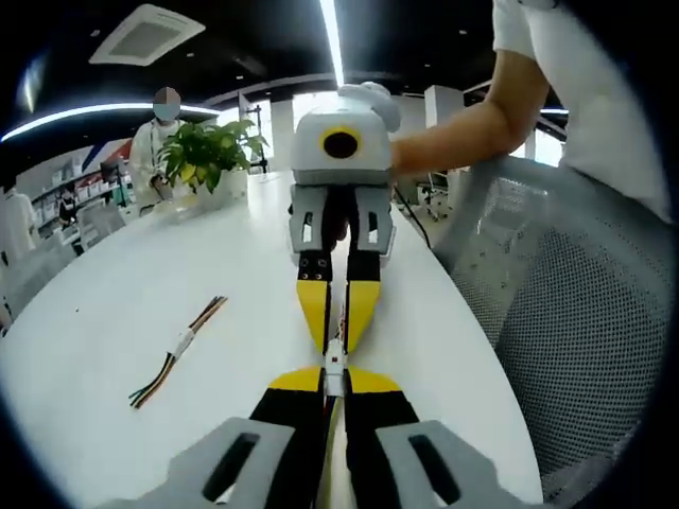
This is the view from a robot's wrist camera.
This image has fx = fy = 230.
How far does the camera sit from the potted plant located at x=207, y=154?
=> I'd estimate 53.7cm.
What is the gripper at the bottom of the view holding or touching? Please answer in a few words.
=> A small white cable connector.
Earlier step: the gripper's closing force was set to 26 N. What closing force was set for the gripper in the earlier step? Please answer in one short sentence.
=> The gripper's closing force was set to 26 N.
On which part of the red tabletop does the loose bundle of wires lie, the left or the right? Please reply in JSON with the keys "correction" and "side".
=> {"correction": "The tabletop is white, not red.", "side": "left"}
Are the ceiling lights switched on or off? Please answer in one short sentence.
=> The ceiling lights are switched on.
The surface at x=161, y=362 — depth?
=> Approximately 14.3cm.
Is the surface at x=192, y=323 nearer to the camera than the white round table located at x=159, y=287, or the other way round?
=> The surface at x=192, y=323, by the look of it.
